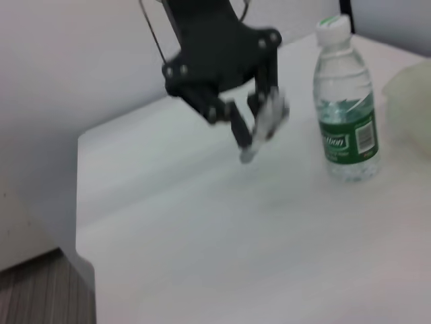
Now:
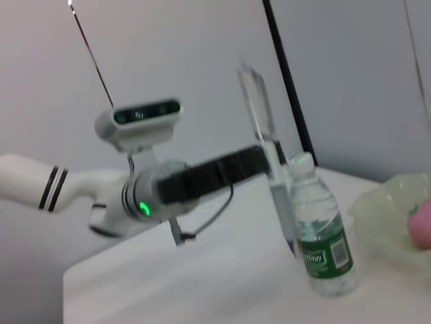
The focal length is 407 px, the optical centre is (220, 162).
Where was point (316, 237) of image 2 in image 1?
[341, 120]
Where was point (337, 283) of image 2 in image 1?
[357, 169]
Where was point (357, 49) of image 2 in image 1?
out of view
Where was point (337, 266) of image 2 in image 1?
[360, 151]
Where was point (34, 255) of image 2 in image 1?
[46, 118]
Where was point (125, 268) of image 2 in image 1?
[137, 137]
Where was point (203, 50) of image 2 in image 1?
out of view
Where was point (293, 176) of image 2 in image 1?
[322, 46]
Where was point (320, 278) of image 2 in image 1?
[338, 163]
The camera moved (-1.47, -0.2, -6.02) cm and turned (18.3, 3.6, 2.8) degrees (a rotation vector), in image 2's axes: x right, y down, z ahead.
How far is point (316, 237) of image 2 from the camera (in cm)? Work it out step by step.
In image 1: (341, 120)
Lens distortion: small
Without the rotation = (341, 120) rotated by (-18.3, -3.6, -2.8) degrees = (316, 246)
Disparity in y = 246 - 237 = 9 px, too small to triangulate
Estimated depth ≈ 48.4 cm
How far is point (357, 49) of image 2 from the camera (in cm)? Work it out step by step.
In image 1: out of view, so can't triangulate
Estimated depth ≈ 72.0 cm
